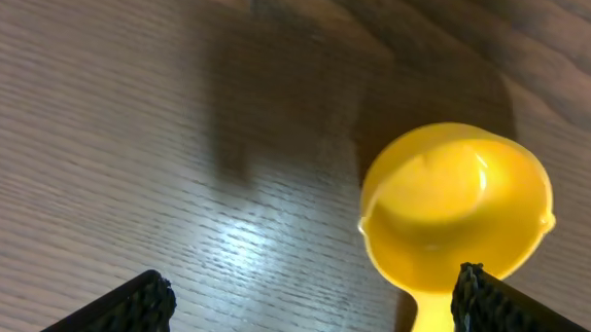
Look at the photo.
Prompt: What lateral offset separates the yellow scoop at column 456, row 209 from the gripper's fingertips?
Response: 6.2 centimetres to the right to line up with the yellow scoop at column 456, row 209.

